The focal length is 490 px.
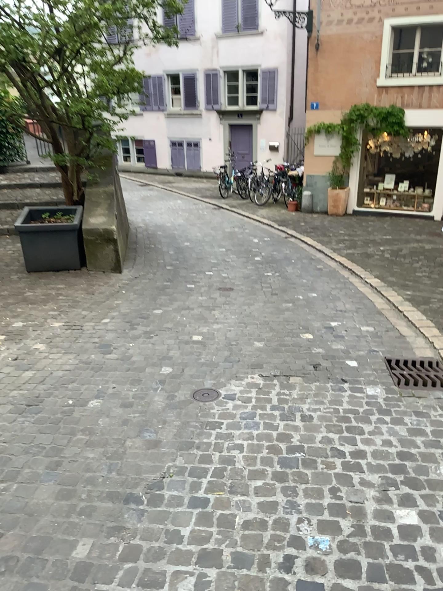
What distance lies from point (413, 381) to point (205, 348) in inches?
59.3

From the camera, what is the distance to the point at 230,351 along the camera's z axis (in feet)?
12.3

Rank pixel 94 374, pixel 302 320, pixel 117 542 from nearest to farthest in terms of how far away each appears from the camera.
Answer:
pixel 117 542 < pixel 94 374 < pixel 302 320

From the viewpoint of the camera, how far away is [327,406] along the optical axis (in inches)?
113

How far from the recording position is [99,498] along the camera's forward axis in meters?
2.15

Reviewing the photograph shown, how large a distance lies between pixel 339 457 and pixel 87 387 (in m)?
1.64

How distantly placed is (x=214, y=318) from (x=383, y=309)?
1622 millimetres

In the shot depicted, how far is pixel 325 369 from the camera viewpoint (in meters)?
3.39

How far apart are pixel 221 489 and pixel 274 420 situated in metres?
0.65

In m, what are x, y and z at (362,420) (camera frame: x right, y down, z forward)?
(0.78, 0.73, 2.71)

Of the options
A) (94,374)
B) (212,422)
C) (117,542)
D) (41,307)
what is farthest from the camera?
(41,307)

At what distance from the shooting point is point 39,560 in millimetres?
1838

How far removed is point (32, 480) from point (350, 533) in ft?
4.71

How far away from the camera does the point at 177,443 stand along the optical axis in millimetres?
2547

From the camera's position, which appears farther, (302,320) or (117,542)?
(302,320)

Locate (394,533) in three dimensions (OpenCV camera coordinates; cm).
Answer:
(68, 96, 193)

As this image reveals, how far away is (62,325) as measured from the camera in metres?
4.30

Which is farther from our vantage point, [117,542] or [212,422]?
[212,422]

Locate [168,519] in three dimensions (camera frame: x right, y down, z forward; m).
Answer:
(-0.21, 0.95, 2.02)

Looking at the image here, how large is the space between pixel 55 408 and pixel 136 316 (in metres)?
1.69

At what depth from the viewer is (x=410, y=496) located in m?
2.12

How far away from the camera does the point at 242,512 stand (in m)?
2.05

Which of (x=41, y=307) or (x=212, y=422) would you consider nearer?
(x=212, y=422)
